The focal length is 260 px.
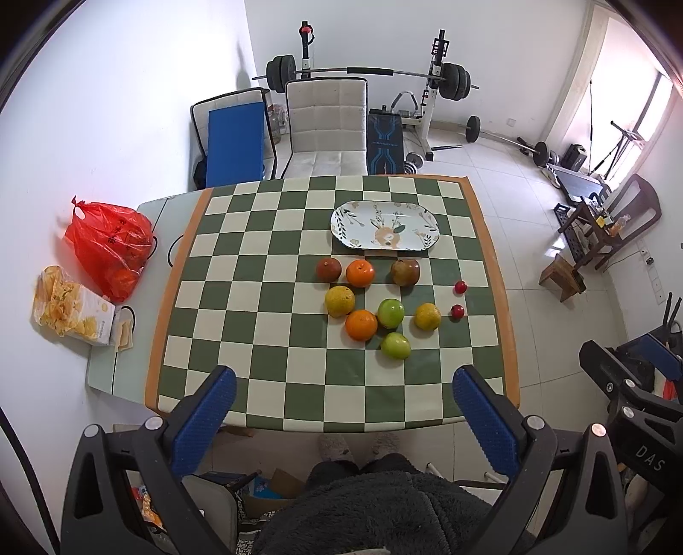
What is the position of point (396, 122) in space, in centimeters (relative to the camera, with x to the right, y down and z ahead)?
(43.2, -135.9, 178.2)

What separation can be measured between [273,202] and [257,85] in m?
1.975

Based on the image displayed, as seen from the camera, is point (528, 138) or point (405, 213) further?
point (528, 138)

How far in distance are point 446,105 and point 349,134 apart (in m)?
1.550

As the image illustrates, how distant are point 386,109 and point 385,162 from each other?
79.0 cm

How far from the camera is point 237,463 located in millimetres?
988

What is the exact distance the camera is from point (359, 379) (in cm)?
49.7

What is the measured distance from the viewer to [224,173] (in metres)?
1.080

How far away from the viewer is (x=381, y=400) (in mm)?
478

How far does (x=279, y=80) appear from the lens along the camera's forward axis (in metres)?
1.377

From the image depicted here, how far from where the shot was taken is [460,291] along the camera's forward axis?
0.566m

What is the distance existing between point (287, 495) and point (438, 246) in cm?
122.9

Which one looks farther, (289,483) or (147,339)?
(289,483)

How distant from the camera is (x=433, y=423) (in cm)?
45.2

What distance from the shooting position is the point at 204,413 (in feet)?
0.252

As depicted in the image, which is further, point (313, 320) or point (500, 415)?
point (313, 320)

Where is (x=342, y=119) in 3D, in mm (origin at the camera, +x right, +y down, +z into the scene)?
(-3, -855, 1111)

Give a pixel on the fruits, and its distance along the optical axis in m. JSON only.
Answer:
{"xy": [390, 314], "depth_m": 0.511}

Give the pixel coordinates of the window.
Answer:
(644,117)
